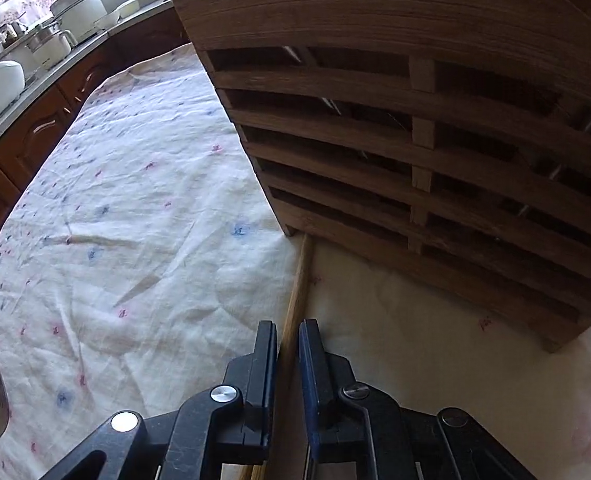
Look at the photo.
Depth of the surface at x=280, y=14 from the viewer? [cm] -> Maybe 6.3 centimetres.
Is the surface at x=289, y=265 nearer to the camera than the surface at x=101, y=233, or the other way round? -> That would be the surface at x=289, y=265.
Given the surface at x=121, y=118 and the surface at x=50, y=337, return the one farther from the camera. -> The surface at x=121, y=118, it's more distant.
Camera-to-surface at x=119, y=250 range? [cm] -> The camera is 18.3 centimetres from the surface at x=119, y=250.
